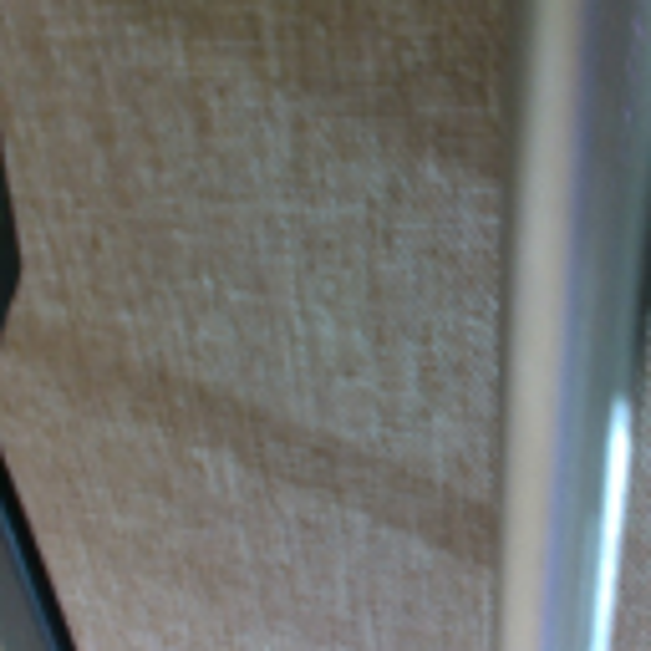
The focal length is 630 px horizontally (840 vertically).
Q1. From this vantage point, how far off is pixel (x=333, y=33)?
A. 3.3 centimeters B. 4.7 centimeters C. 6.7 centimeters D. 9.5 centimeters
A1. C

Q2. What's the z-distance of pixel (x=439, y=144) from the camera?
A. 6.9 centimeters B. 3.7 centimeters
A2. A

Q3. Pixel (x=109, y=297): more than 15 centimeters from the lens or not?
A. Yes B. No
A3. B

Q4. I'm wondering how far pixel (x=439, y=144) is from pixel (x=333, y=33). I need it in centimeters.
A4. 1.5 centimeters

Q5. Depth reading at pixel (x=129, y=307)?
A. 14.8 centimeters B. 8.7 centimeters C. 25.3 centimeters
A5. B

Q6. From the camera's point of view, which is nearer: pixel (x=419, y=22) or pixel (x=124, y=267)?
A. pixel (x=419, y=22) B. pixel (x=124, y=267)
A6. A

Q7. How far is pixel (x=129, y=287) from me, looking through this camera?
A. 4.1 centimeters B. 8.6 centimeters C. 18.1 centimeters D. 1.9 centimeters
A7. B

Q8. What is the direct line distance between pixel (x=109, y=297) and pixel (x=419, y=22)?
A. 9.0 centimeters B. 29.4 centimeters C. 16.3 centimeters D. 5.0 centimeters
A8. D

